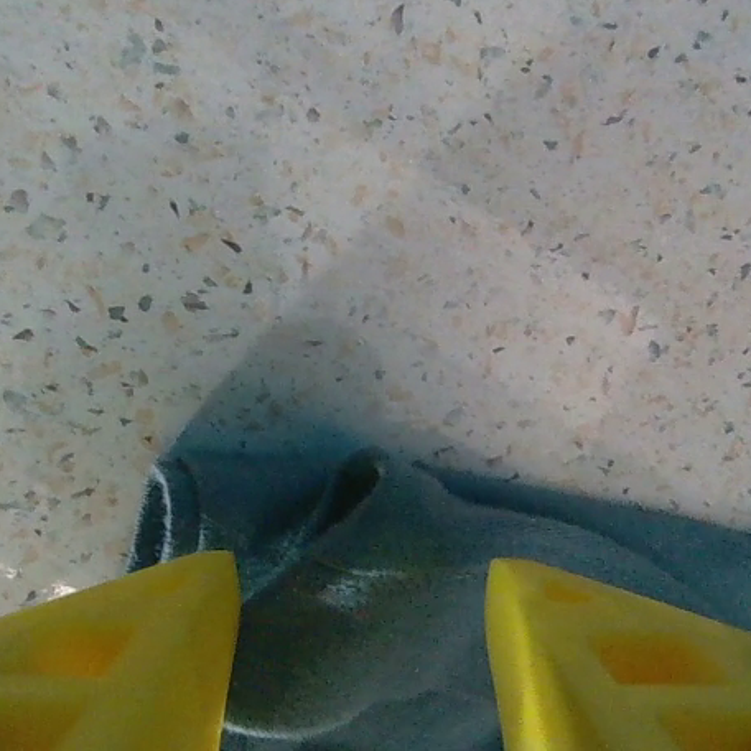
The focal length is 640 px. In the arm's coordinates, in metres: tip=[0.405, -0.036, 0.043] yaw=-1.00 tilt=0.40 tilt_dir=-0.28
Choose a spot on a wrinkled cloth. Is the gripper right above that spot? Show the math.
Wrinkled cloth: at (364, 549)
Going straight down, the gripper lands at: (327, 528)
Offset right in the picture ≈ 0.007 m
Offset up in the picture ≈ -0.004 m
Picture right, in the arm's axes = (cos(yaw), sin(yaw)) = (cos(-1.00), sin(-1.00)) = (0.540, -0.841)
Picture up, in the arm's axes = (-sin(yaw), cos(yaw)) = (0.841, 0.540)
Move = offset right × picture right + offset up × picture up = 0.007 × (0.540, -0.841) + (-0.004) × (0.841, 0.540) = (0.000, -0.008) m
Goal = tip + move = (0.405, -0.036) + (0.000, -0.008) = (0.405, -0.044) m
Distance to move = √(0.000² + (-0.008)²) = 0.008 m
Lined up (within 0.02 m)? 0.008 < 0.02, so yes
